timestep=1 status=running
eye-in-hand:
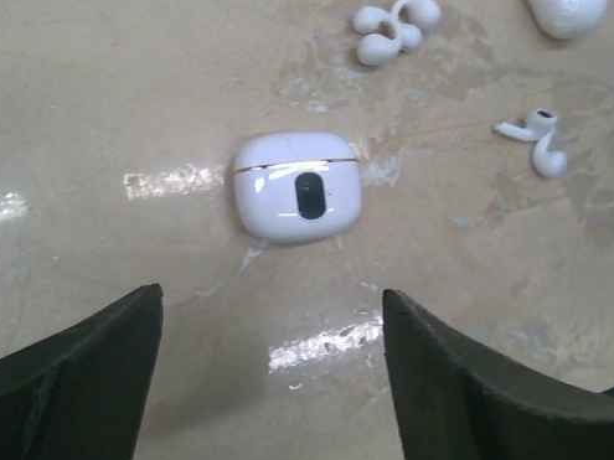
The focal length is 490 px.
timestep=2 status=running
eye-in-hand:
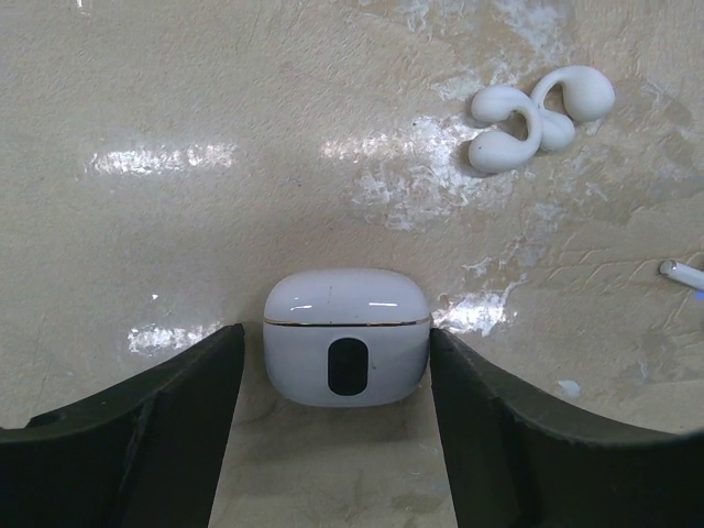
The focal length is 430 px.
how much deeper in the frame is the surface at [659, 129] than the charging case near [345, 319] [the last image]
21 mm
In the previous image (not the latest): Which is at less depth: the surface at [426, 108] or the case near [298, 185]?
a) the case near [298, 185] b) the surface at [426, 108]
a)
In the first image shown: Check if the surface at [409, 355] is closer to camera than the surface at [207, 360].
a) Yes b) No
a)
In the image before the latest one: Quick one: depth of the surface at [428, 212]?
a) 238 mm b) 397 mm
a)
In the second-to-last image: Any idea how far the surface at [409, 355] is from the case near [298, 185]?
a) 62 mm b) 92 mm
b)
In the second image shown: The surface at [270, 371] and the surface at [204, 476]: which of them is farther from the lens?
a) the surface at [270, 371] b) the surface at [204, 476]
a)
